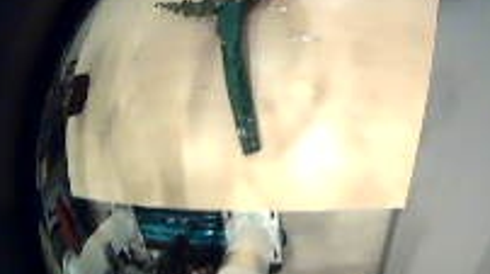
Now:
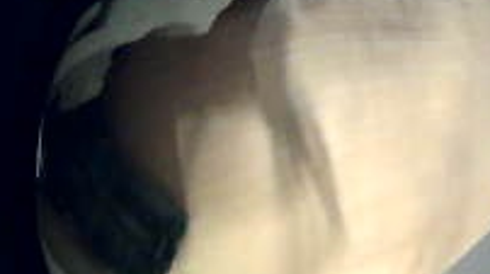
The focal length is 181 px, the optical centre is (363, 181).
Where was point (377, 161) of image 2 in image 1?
[328, 143]
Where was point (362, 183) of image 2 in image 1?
[323, 146]
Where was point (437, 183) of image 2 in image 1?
[346, 159]
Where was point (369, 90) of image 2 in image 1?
[331, 128]
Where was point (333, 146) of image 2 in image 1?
[319, 136]
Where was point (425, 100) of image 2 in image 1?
[345, 134]
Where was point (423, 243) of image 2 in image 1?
[337, 180]
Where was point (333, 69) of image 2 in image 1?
[325, 122]
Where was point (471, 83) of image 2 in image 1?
[366, 133]
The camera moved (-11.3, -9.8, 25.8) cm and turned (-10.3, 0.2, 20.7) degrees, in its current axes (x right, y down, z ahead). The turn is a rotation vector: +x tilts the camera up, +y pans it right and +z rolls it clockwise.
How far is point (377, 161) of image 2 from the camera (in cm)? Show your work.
Same point in image 1: (328, 143)
Lens distortion: small
With the camera's turn undone = (328, 143) rotated by (10.3, -0.2, -20.7) degrees = (308, 124)
Shift in x = 308 - 377 = -69 px
Pixels from centre = 308 - 363 = -55 px
Depth = (focal length * move right - pixels from centre * move ahead) / shift = (181 * (-11.3) - (-55) * 25.8) / (-69) = (-2045.3 - (-1419)) / (-69) = -626.3 / (-69) = 9.1 cm
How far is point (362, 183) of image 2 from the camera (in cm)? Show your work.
Same point in image 1: (323, 146)
Lens distortion: small
With the camera's turn undone = (323, 146) rotated by (10.3, -0.2, -20.7) degrees = (304, 129)
Shift in x = 304 - 362 = -58 px
Pixels from centre = 304 - 363 = -59 px
Depth = (focal length * move right - pixels from centre * move ahead) / shift = (181 * (-11.3) - (-59) * 25.8) / (-58) = (-2045.3 - (-1522.2)) / (-58) = -523.1 / (-58) = 9.0 cm
